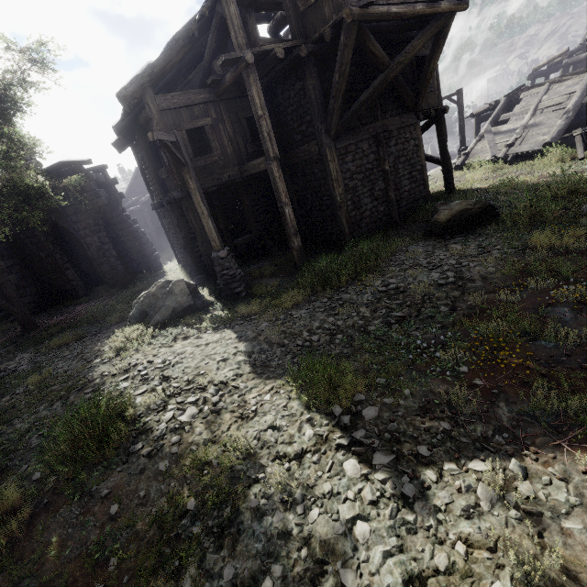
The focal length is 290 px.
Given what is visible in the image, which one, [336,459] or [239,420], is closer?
[336,459]

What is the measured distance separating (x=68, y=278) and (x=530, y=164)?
84.2 feet

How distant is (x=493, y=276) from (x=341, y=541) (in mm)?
6299

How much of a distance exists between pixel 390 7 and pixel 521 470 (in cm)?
1097

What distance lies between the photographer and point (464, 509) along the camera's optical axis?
287 cm

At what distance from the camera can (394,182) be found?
12344 millimetres

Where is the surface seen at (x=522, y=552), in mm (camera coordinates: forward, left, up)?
(2508, -1955, -2214)

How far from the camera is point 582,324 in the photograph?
4.61 meters

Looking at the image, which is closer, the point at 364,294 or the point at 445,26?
the point at 364,294

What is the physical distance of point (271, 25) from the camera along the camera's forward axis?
13094mm

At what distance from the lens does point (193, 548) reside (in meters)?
3.18

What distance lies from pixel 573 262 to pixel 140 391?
9248mm

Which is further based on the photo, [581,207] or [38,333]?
[38,333]

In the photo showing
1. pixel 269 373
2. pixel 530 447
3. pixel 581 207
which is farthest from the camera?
pixel 581 207

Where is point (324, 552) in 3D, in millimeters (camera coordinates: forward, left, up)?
(2908, -304, -2567)

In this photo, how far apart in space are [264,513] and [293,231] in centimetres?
840

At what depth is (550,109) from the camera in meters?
16.8

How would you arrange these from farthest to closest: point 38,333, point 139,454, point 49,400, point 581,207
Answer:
1. point 38,333
2. point 581,207
3. point 49,400
4. point 139,454

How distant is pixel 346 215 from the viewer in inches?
441

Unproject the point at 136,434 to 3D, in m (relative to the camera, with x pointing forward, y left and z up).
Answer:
(4.64, 2.49, -2.23)

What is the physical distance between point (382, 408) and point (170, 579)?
311 cm

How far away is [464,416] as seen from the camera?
149 inches

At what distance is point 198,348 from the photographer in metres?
6.95
